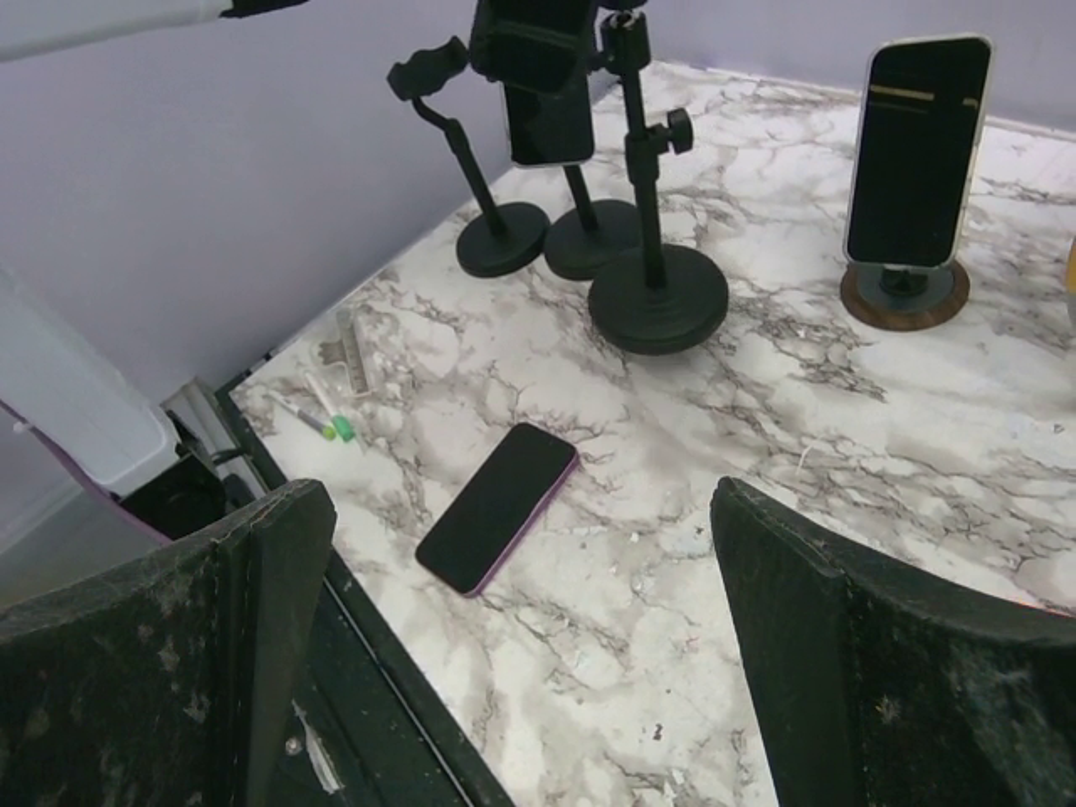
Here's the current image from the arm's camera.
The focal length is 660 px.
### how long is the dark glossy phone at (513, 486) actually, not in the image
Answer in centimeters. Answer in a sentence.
The actual length of the dark glossy phone at (513, 486) is close to 14.5 centimeters.

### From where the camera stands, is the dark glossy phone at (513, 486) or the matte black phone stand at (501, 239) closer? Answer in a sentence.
Checking the dark glossy phone at (513, 486) against the matte black phone stand at (501, 239), the one with less depth is the dark glossy phone.

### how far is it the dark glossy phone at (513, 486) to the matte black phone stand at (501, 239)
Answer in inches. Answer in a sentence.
As the crow flies, the dark glossy phone at (513, 486) to the matte black phone stand at (501, 239) is 12.5 inches.

